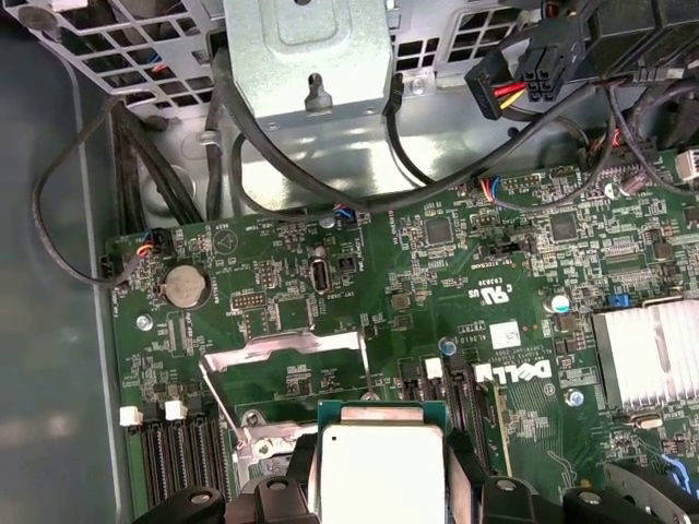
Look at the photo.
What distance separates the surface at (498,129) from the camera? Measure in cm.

The range from the camera to the surface at (498,129) is 22.1 centimeters.

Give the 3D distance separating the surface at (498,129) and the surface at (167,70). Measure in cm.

In the real scene, the surface at (498,129) and the surface at (167,70) are separated by 16.1 centimeters, point to point.

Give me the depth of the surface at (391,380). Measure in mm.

From the viewpoint of this photo, the surface at (391,380) is 201 millimeters away.

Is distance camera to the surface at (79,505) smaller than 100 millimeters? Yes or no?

no

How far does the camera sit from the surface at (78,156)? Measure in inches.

The surface at (78,156) is at a depth of 8.0 inches.

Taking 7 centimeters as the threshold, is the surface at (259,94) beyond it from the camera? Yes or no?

yes

